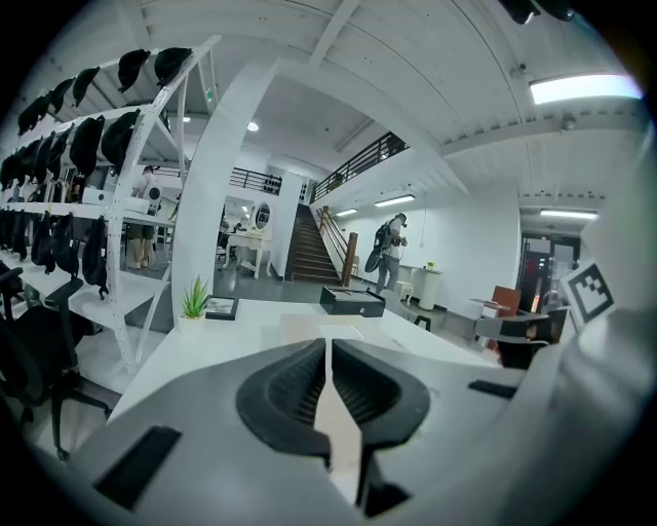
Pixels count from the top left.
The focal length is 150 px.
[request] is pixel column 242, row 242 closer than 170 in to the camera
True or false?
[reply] true
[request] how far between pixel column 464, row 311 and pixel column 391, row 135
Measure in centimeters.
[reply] ~443.7 cm
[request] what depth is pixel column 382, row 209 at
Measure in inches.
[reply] ~187.6 in
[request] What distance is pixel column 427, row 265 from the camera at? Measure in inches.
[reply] ~114.6 in
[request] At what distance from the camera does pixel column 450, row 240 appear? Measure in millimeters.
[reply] ~2860 mm
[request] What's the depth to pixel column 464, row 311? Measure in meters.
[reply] ~2.391 m
